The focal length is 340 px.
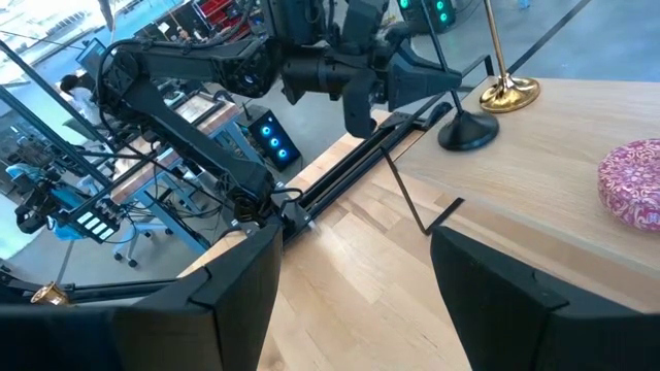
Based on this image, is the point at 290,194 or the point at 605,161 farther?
the point at 290,194

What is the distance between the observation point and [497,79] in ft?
1.461

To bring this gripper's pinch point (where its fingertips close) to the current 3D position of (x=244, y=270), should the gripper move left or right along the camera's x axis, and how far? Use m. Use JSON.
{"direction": "left", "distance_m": 0.029}

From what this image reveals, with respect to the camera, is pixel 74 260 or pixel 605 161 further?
pixel 74 260

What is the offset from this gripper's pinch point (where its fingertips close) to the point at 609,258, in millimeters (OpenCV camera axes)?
(190, 35, 126)

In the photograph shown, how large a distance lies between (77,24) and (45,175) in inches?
124.98

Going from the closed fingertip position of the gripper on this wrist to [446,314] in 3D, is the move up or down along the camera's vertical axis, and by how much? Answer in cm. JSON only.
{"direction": "down", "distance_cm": 14.3}

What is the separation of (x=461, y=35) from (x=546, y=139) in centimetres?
317.1

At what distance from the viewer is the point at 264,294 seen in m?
0.087

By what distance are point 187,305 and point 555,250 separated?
0.455 meters

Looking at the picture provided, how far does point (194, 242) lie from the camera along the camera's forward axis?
6.329 ft

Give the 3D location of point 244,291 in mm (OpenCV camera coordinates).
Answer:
(-18, 23, 72)

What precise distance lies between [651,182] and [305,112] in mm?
3369

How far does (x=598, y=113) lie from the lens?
32.4cm

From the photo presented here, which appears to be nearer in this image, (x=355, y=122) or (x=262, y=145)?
(x=355, y=122)

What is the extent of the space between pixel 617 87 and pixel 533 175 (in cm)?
14.1

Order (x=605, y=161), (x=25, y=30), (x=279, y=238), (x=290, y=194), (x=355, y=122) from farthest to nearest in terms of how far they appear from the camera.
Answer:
(x=25, y=30)
(x=290, y=194)
(x=355, y=122)
(x=605, y=161)
(x=279, y=238)

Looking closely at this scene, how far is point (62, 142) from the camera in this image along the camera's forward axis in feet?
5.487

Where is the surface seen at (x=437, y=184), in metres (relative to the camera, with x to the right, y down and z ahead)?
(0.121, 0.002, 0.369)

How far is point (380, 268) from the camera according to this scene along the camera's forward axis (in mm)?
507

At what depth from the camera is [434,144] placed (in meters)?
0.420

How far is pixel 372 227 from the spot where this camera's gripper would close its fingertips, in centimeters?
47.9

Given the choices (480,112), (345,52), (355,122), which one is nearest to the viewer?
(355,122)

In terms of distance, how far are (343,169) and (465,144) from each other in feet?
1.224

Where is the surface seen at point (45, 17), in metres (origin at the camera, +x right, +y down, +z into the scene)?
(-3.161, -1.856, 3.714)

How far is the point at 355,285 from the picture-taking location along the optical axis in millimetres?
508

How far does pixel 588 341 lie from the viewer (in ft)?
0.165
